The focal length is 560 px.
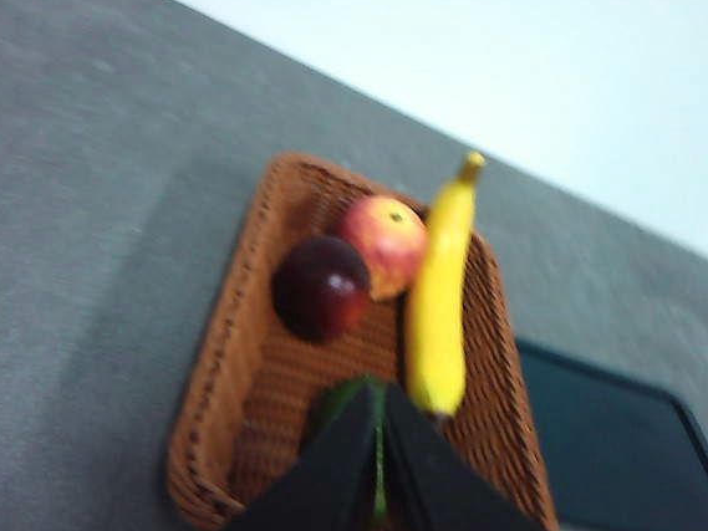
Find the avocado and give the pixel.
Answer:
(336, 403)

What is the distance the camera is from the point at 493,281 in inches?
16.84

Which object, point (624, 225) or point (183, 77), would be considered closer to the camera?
point (183, 77)

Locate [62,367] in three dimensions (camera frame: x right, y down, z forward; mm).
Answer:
(-152, 53, 305)

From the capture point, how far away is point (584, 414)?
0.462m

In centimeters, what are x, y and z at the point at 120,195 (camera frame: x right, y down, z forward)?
(-16.5, -4.9, 40.9)

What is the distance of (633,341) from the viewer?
590mm

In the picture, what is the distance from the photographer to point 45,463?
10.58 inches

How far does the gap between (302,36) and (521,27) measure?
261mm

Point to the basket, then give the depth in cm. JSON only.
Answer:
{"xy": [228, 389], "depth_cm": 28.5}

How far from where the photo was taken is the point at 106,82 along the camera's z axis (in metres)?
0.498

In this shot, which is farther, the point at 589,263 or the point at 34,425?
the point at 589,263

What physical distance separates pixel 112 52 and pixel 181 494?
1.463 ft

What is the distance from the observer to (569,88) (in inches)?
28.02

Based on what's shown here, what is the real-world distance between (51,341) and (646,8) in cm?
68.4

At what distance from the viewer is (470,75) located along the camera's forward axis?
706 mm

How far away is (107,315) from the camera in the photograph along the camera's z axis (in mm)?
337

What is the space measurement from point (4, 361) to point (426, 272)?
25.9cm

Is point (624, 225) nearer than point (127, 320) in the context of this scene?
No
